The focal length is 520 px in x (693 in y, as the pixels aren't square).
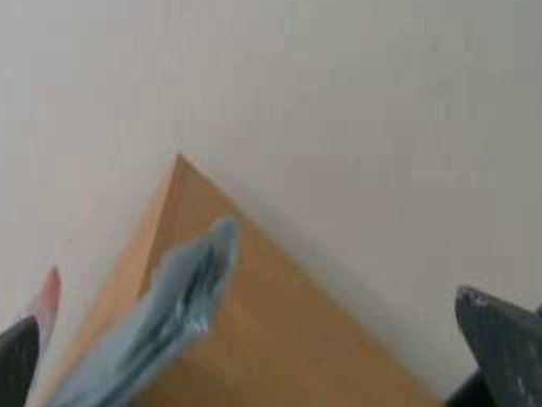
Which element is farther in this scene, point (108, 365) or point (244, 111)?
point (244, 111)

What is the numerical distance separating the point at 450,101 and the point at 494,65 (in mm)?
44

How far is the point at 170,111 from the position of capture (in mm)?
505

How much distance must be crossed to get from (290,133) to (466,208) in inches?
7.64

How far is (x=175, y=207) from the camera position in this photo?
43.0 cm

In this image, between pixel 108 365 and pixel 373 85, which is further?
pixel 373 85

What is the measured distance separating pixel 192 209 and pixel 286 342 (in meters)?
0.118

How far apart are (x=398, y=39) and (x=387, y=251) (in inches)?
6.48

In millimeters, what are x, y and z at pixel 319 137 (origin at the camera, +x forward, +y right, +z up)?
(525, 46, 48)

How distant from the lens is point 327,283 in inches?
22.54

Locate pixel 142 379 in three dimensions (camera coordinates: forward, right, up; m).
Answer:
(0.218, -0.056, -0.058)

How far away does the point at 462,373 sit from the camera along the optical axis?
624 millimetres

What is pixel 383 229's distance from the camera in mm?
560

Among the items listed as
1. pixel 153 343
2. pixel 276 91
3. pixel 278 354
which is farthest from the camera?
pixel 276 91

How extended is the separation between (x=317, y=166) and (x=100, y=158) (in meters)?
0.220

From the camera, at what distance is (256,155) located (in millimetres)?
526

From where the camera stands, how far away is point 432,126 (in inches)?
20.89

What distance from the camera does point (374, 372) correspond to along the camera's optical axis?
0.516 meters

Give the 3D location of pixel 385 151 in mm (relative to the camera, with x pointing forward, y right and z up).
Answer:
(535, 111, 37)

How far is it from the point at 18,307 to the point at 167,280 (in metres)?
0.427

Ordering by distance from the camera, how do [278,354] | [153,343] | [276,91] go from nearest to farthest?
[153,343] → [278,354] → [276,91]

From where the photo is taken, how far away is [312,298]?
1.703 ft

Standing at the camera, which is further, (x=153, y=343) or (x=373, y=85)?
(x=373, y=85)
